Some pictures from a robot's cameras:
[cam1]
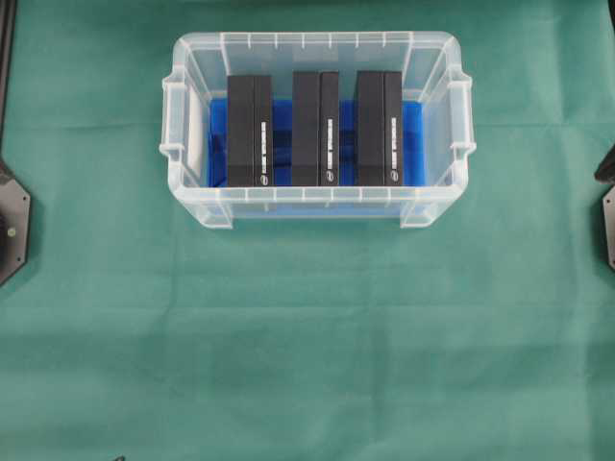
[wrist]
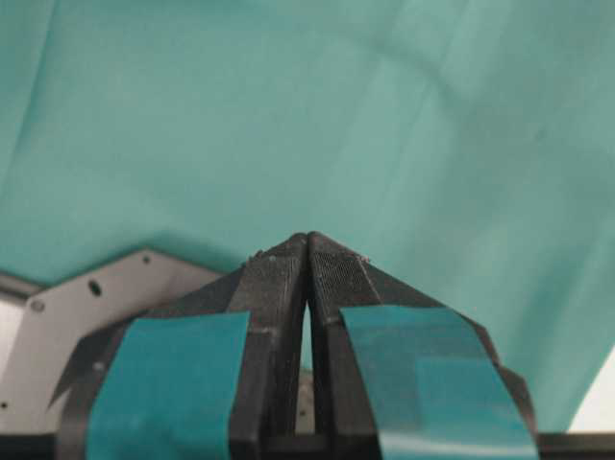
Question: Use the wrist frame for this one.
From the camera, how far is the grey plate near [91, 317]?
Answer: 0.426 m

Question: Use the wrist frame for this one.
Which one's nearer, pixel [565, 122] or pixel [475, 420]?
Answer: Pixel [475, 420]

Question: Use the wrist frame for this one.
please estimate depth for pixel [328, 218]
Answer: 0.439 m

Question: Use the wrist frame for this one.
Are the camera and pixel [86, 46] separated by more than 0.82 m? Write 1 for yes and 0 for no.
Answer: 0

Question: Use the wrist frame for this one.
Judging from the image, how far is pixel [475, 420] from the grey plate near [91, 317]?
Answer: 0.384 m

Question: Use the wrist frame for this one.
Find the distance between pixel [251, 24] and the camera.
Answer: 0.401 m

